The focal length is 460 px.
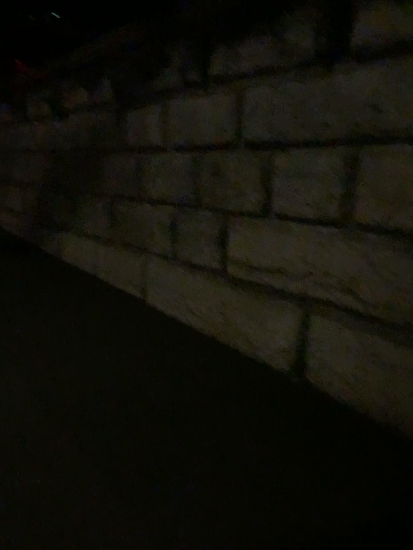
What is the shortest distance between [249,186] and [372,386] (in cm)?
145

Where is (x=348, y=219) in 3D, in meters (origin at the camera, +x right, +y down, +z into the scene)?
(0.80, -0.28, 2.55)

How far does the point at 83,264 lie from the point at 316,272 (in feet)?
9.74

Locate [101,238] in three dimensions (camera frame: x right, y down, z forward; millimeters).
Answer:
(-1048, -306, 4590)

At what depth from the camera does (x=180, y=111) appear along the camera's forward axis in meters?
3.55

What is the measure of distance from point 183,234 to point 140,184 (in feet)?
2.32

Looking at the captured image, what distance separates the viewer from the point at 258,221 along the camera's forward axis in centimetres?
303

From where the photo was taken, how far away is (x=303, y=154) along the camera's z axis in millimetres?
2670

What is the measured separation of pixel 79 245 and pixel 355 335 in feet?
10.8

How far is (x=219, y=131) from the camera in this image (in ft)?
10.6

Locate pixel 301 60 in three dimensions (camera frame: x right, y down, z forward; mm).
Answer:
(556, -1216, 2662)

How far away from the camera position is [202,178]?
346 centimetres

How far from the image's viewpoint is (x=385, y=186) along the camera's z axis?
94.9 inches

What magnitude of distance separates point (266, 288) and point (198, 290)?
72 centimetres

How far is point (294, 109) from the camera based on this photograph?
2691mm

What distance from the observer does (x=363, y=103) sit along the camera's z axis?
238cm

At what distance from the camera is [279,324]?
2975 millimetres

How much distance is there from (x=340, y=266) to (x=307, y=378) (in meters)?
0.72

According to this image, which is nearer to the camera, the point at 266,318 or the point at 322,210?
the point at 322,210
